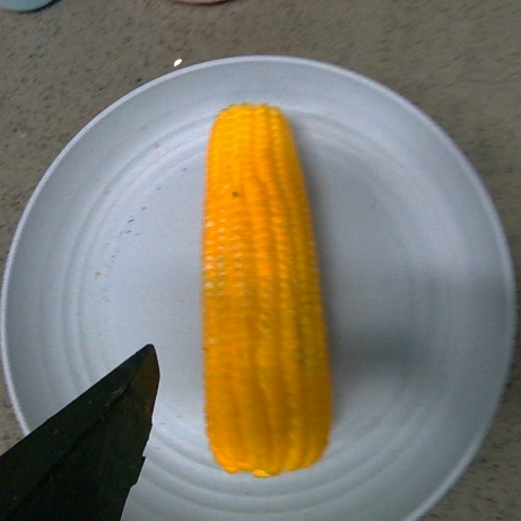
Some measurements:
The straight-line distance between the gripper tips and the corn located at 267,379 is 6.9 centimeters.
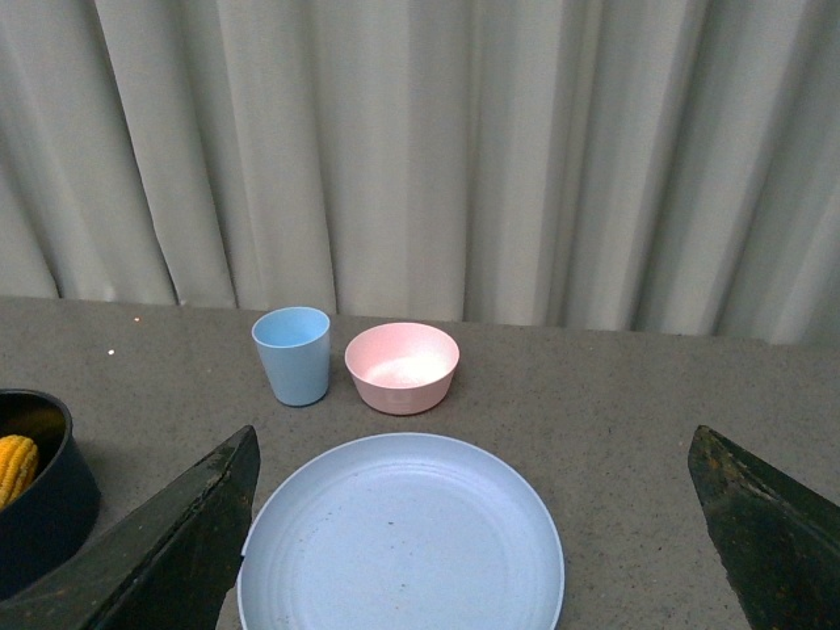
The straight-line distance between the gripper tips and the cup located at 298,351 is 42.3 centimeters.
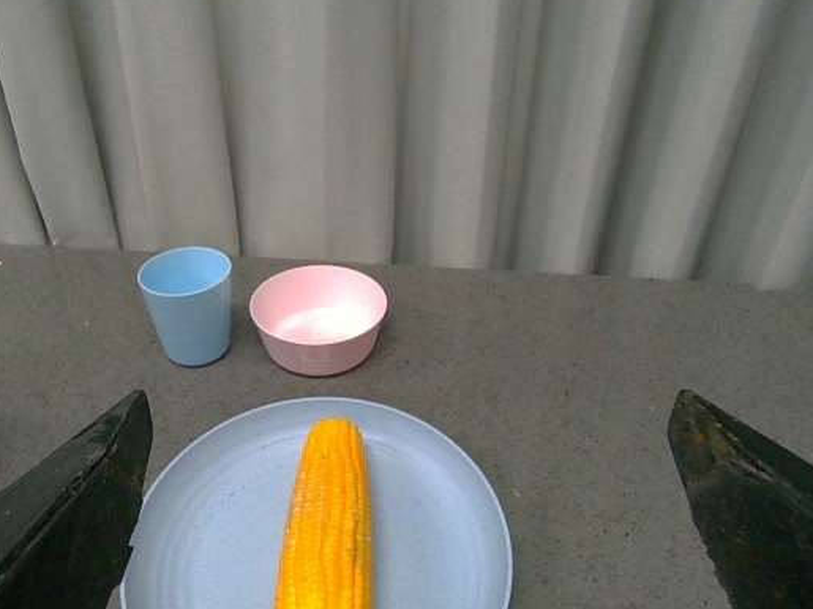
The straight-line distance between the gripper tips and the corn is 26.5 centimeters.
